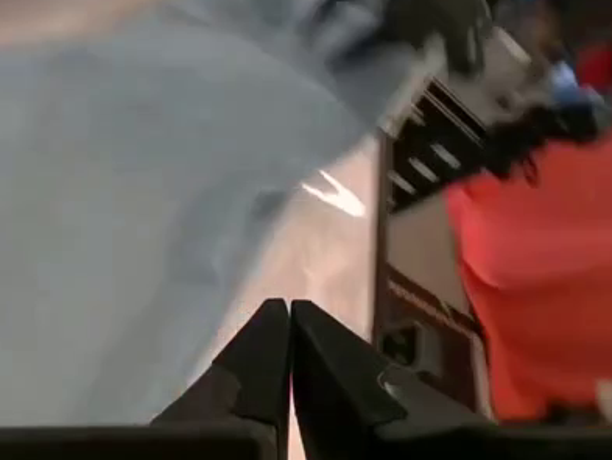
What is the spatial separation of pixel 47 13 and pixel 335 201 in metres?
0.311

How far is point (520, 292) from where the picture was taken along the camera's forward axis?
229.4 centimetres

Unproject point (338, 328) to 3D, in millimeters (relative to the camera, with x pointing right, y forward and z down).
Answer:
(5, 90, 17)

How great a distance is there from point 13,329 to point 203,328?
0.415ft

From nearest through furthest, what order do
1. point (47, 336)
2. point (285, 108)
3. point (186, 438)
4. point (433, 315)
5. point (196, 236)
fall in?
point (186, 438)
point (47, 336)
point (196, 236)
point (285, 108)
point (433, 315)

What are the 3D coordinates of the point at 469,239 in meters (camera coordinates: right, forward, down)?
(0.774, 2.542, 0.046)

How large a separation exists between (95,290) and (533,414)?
2.056m

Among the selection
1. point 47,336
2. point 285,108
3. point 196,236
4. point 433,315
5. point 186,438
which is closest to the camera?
point 186,438

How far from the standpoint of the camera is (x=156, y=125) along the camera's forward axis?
39.7 centimetres

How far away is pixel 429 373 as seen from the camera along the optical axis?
0.419 meters

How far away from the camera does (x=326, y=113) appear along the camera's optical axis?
0.591 metres

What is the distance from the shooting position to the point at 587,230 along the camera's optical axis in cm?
224.3

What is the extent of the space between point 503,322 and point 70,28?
222.2 centimetres

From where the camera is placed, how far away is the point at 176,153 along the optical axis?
40.0cm

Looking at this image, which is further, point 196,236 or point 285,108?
point 285,108

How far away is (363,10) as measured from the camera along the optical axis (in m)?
0.393

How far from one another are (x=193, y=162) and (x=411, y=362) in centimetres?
24.5

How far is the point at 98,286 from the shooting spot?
1.003 feet

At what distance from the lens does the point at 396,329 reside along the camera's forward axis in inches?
18.51

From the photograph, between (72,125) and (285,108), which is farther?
(285,108)

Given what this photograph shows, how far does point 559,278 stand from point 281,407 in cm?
240.2

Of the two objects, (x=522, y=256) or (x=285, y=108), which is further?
(x=522, y=256)

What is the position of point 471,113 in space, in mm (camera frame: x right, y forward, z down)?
(244, 796, -175)
